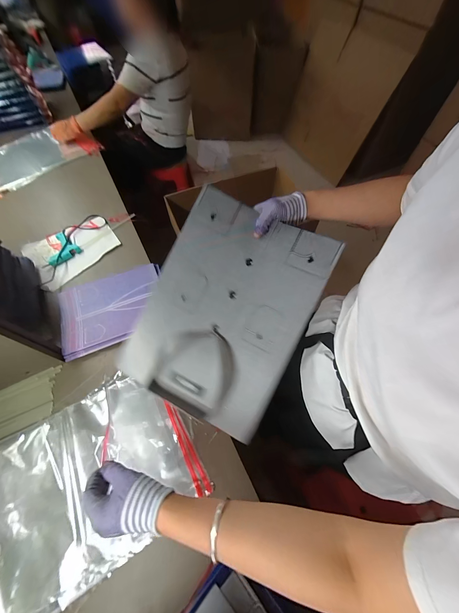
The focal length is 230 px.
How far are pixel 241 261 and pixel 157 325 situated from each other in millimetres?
198

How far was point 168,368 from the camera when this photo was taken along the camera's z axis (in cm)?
42.9

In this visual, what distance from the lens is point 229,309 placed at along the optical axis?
43.2 centimetres

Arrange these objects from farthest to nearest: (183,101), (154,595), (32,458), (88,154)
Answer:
1. (183,101)
2. (88,154)
3. (32,458)
4. (154,595)

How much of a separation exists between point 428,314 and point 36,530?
74.3 centimetres

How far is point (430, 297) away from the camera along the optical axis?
0.193 m

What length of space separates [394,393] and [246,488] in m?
0.402

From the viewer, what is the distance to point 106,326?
0.647 m

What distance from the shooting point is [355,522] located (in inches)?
10.22

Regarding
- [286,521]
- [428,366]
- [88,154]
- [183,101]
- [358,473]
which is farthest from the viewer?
[183,101]

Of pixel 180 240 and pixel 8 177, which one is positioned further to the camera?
pixel 8 177

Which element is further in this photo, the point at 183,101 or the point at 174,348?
the point at 183,101

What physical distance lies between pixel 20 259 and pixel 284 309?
81.2 cm

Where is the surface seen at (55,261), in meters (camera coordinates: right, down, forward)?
(-0.569, -0.147, 0.754)

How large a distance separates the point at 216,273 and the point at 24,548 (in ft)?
2.091

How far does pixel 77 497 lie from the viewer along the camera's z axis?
459mm

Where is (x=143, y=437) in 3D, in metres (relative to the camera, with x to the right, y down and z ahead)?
(-0.199, 0.303, 0.533)

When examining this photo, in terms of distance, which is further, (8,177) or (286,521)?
(8,177)

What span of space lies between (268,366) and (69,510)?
0.480 metres

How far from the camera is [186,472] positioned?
0.490 meters

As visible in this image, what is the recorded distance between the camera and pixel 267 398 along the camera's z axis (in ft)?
1.320

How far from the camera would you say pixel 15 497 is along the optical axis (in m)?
0.479

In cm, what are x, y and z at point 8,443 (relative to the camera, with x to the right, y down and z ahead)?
(-48.9, 30.3, 50.9)
